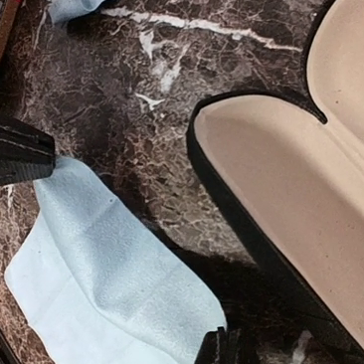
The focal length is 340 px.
- hey which is further back, the spot at <172, 268> or the spot at <235, 203>
- The spot at <172, 268>.
- How far back from the lens is the spot at <281, 167>? I need it in m.
- 0.108 metres.
- is the spot at <89, 82> nearer to camera compared to the spot at <305, 244>
Yes or no?
- No.
